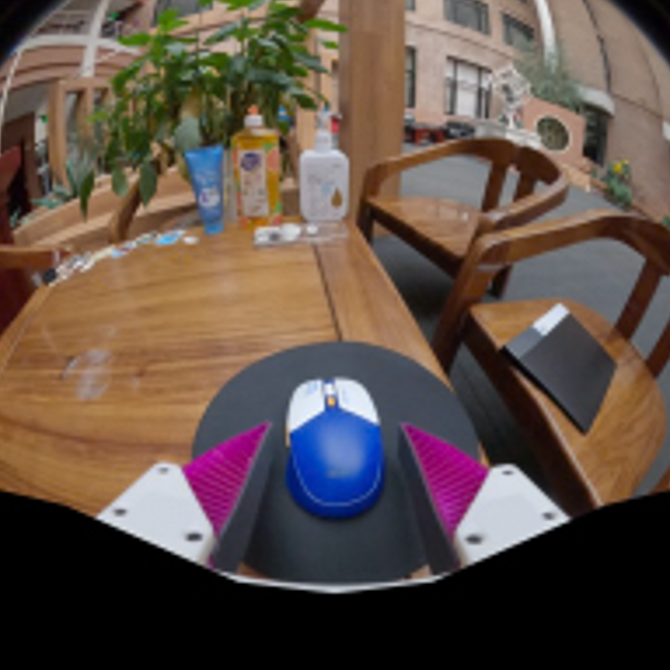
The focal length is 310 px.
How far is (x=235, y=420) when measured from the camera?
0.223 m

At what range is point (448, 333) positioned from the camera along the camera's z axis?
66.6 cm

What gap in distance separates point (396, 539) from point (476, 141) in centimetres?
144.8

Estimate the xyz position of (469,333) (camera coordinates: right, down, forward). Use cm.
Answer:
(28.8, -0.1, 61.2)

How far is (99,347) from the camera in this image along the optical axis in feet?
0.920

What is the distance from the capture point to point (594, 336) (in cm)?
53.2

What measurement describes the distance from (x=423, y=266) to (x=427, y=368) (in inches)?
52.56

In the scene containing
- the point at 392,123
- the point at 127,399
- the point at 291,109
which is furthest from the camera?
the point at 392,123

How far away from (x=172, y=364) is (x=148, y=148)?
86.3 cm

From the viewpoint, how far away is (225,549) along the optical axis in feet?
0.241

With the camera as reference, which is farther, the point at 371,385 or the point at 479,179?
the point at 479,179

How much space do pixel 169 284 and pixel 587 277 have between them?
7.850 ft

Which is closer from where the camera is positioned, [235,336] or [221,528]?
[221,528]

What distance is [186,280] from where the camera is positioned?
383mm

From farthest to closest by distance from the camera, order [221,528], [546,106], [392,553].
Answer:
[546,106], [392,553], [221,528]

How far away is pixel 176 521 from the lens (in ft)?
0.228

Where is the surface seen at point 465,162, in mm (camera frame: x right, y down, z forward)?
(2271, -2943, 4295)

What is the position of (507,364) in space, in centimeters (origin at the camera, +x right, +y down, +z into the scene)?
(31.3, 5.8, 49.0)

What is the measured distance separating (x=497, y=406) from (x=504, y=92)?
599.9 cm

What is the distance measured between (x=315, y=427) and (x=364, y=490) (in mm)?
49

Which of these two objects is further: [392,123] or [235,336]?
[392,123]

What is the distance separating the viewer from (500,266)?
573 mm

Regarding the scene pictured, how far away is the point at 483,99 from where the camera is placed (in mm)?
5422
